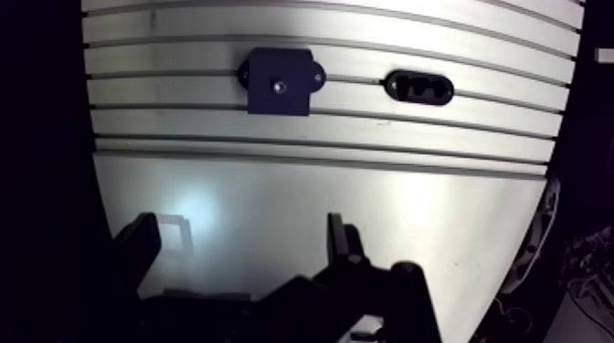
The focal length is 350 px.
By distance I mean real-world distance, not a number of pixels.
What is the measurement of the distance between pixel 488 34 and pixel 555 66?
0.477 feet

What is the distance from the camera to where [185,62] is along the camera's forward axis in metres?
0.448

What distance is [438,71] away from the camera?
0.457 metres

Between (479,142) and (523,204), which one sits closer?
(479,142)

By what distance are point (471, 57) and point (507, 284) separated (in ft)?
1.622

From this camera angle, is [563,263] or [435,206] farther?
[563,263]

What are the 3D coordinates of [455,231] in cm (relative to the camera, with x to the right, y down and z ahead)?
(26.9, 8.9, 57.4)

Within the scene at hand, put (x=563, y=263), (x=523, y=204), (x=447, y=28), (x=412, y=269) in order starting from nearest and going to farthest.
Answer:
(x=412, y=269) < (x=447, y=28) < (x=523, y=204) < (x=563, y=263)

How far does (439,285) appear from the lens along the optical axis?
0.634 meters

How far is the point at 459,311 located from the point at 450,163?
1.191 ft

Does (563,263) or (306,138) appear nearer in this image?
(306,138)

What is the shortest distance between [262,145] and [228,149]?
5.1 cm

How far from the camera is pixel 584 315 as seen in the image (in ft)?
5.485

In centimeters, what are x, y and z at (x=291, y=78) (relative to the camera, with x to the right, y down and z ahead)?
(-1.3, -11.9, 39.7)

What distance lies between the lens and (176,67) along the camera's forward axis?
451mm

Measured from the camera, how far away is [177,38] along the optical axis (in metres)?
0.436

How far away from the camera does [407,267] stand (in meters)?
0.118

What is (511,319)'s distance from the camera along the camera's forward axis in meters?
2.071

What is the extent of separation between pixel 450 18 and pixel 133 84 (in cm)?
46.5

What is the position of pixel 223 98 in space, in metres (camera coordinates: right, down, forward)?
(-0.112, -0.115, 0.475)

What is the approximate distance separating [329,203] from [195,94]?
260 mm

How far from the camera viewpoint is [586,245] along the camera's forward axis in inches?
67.52

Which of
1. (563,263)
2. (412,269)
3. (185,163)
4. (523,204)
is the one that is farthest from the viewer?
(563,263)
